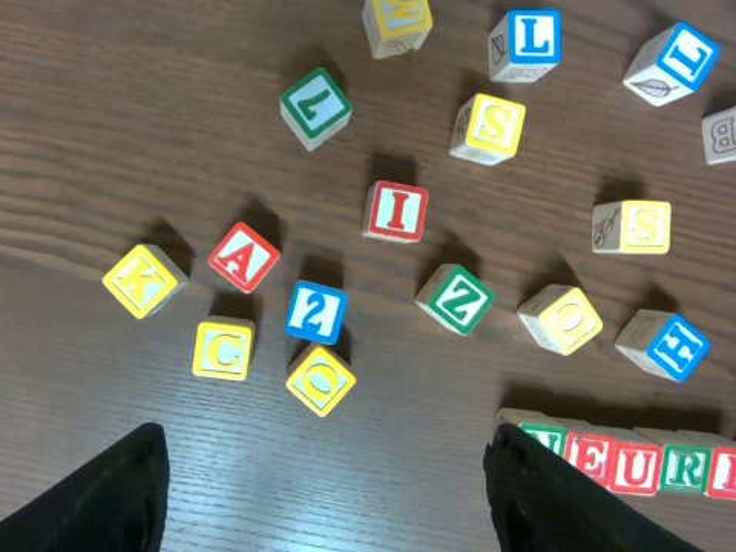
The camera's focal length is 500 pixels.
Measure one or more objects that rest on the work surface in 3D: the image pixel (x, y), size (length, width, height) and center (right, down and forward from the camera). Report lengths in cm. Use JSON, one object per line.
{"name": "blue letter block", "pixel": [525, 45], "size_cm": [3.5, 3.4, 3.1], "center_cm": [8.9, -13.3, 30.2]}
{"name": "yellow letter block", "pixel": [488, 131], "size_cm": [3.3, 3.2, 3.0], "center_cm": [6.8, -8.4, 30.1]}
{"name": "green letter block", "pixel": [453, 296], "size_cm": [3.4, 3.2, 3.1], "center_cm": [4.9, 1.3, 30.1]}
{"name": "yellow letter block", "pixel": [561, 319], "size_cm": [3.4, 3.3, 3.1], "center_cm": [11.2, 2.5, 31.1]}
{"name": "yellow letter block", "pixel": [630, 227], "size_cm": [3.3, 2.9, 3.0], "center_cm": [15.7, -2.9, 31.7]}

